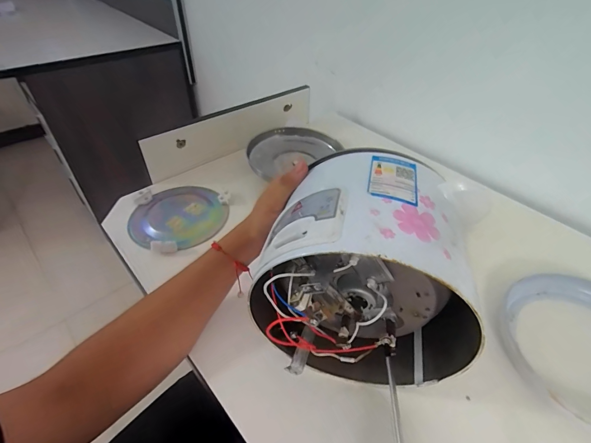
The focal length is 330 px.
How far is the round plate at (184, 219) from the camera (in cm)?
56.3
